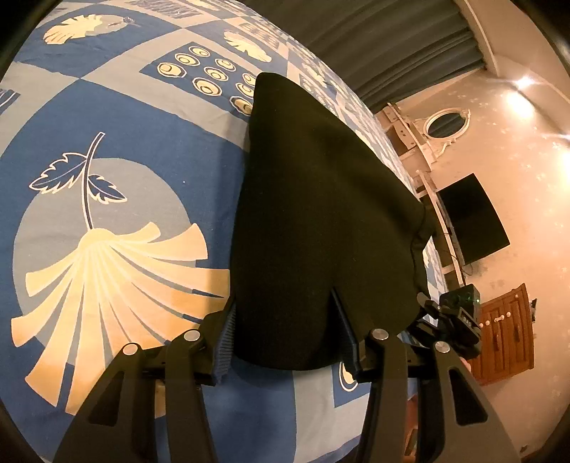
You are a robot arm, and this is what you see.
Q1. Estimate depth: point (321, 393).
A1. 12.7 centimetres

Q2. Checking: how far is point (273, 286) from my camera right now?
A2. 9.6 centimetres

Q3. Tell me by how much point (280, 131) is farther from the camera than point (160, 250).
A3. 3.1 centimetres

